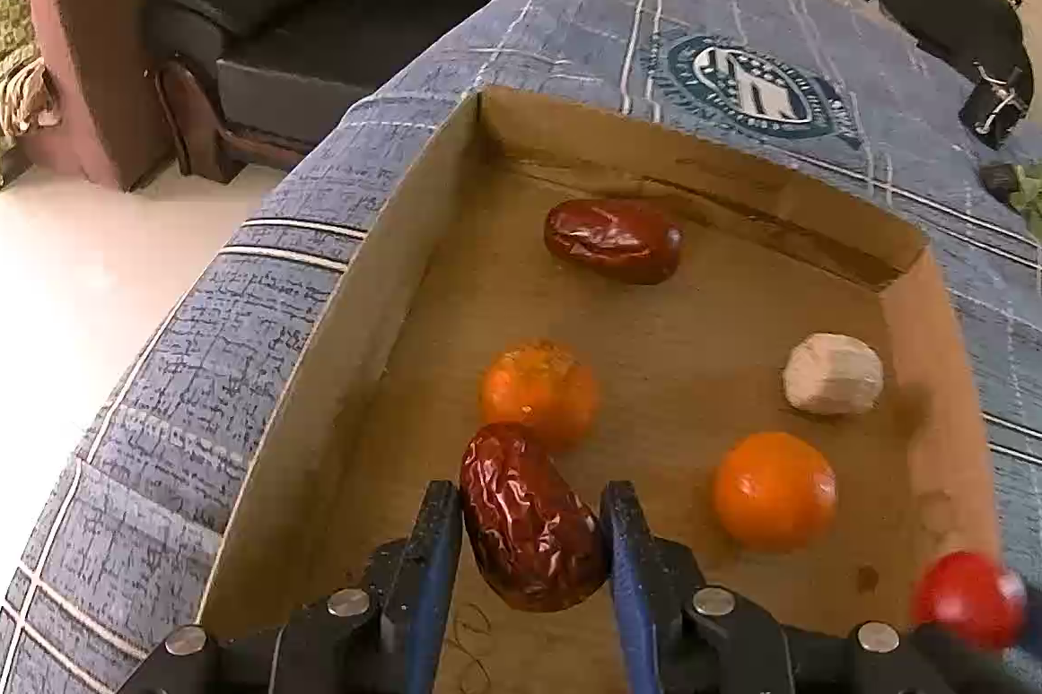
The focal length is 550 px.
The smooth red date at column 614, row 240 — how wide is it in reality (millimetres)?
I'd say 26 millimetres.
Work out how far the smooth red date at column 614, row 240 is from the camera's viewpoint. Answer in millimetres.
About 174 millimetres.
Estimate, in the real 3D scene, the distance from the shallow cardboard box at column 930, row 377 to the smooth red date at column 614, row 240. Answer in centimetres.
Approximately 13.6 centimetres.
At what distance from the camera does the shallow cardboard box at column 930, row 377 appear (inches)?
Roughly 6.8 inches from the viewpoint.
